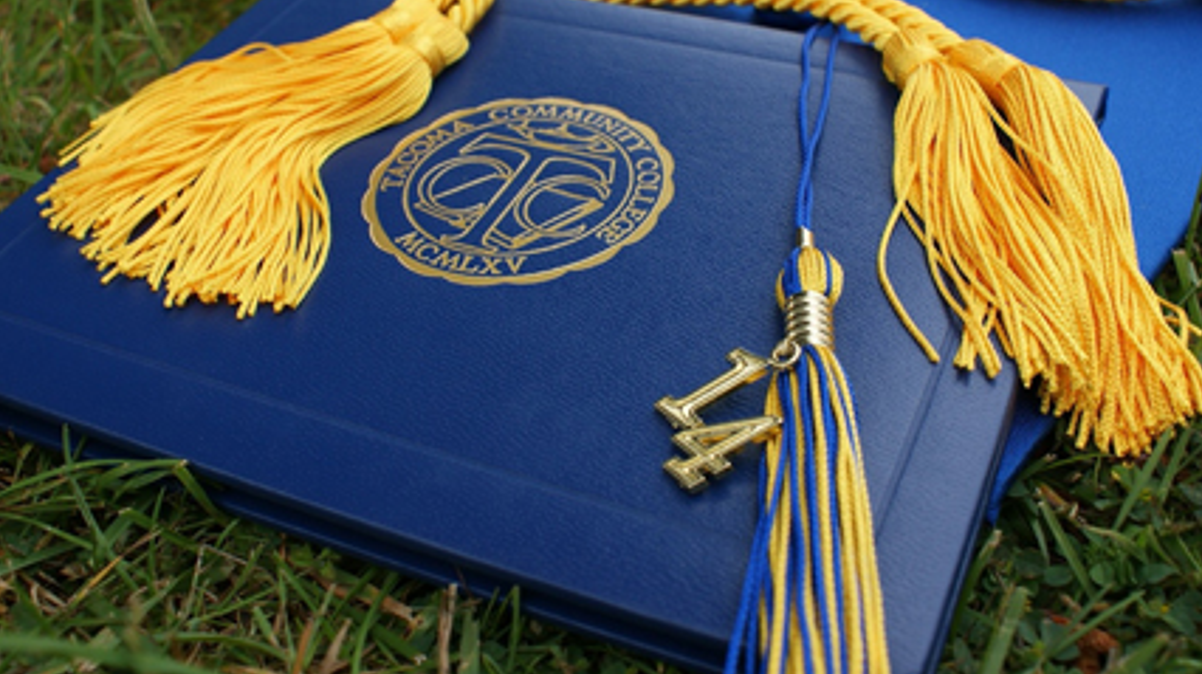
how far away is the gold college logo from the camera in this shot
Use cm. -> Maybe 34.9 centimetres.
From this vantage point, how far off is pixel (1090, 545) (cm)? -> 31.2 centimetres from the camera.
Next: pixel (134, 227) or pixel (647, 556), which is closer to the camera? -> It looks like pixel (647, 556) is nearer.
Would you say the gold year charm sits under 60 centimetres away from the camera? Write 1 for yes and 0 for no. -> 1
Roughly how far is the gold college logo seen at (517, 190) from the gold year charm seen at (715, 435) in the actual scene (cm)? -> I'd say 8.4 centimetres.
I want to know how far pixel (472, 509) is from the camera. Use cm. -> Looks like 29.7 centimetres.
